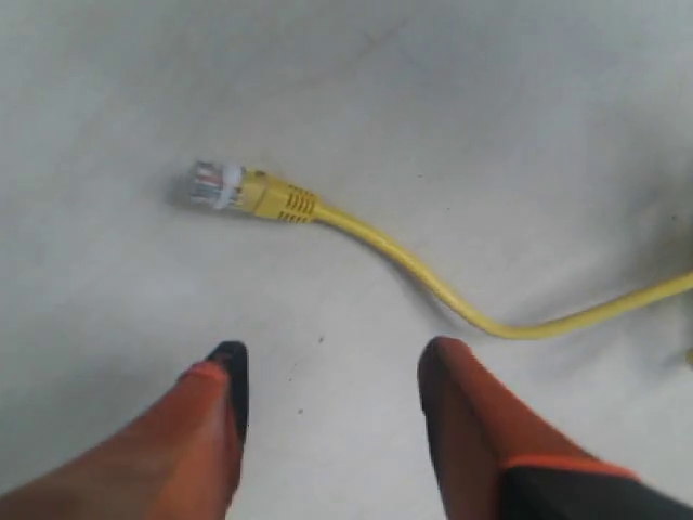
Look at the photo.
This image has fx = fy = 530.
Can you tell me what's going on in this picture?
A network cable with a clear-tipped connector lies on a pale surface, with two orange and black gripper fingers reaching in from the bottom edge.
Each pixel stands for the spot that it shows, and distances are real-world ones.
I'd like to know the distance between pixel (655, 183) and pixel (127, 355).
19.9 cm.
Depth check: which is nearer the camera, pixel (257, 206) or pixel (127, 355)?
Pixel (257, 206).
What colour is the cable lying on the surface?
Yellow
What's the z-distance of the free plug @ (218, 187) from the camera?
14.6 cm.
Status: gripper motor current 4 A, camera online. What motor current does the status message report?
4 A
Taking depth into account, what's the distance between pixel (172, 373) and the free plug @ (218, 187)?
7.4 cm.
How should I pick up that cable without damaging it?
Grip it gently by the moulded boot behind the connector, and avoid squeezing the clear tip or bending the cord sharply.
